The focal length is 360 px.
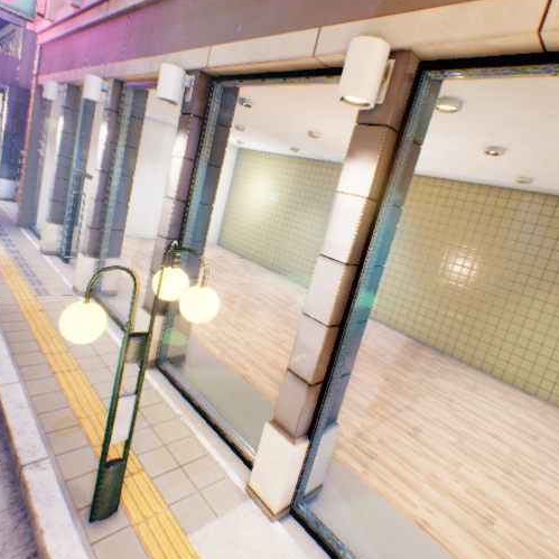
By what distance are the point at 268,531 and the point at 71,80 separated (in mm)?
9459

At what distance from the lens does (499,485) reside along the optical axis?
5.01 m

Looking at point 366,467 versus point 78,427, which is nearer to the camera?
point 78,427

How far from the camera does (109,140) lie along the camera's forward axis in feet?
21.6

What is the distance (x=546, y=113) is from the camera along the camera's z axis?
3589 mm

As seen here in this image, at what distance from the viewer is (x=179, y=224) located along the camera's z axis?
5031 millimetres

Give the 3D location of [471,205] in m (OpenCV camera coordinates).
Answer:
(4.85, -1.91, 9.14)

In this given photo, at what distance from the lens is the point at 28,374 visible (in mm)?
4565

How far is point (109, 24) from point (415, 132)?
6.60m

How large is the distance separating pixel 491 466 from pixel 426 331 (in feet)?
15.9

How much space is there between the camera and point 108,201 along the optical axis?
688 centimetres

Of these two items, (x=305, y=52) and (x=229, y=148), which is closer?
(x=305, y=52)

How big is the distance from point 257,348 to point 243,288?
12.8 feet

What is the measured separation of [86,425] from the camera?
4.03 m

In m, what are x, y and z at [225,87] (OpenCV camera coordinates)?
(-0.75, -2.66, 4.77)

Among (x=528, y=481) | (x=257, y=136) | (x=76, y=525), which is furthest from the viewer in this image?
(x=257, y=136)

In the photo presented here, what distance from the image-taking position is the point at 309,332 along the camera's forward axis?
3278 mm

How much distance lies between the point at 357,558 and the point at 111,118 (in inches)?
292

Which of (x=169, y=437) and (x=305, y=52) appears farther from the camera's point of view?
(x=169, y=437)

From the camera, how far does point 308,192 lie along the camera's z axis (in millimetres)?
12645

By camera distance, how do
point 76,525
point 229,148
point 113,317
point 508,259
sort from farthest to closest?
point 229,148 → point 508,259 → point 113,317 → point 76,525

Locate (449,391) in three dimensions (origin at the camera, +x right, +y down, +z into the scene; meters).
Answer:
(3.42, 2.23, 7.49)

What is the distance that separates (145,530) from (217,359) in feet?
10.6
